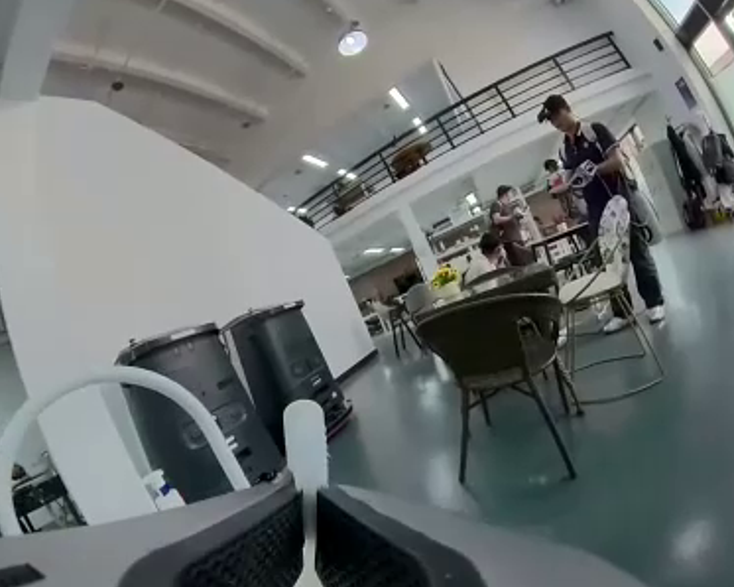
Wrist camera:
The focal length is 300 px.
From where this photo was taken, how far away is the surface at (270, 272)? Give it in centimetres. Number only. 295.4
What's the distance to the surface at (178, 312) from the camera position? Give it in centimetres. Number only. 179.4
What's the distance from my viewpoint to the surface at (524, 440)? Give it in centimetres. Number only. 117.7
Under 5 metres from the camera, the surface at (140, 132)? Yes.
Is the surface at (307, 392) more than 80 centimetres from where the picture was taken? Yes.
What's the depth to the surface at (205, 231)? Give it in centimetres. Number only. 237.8
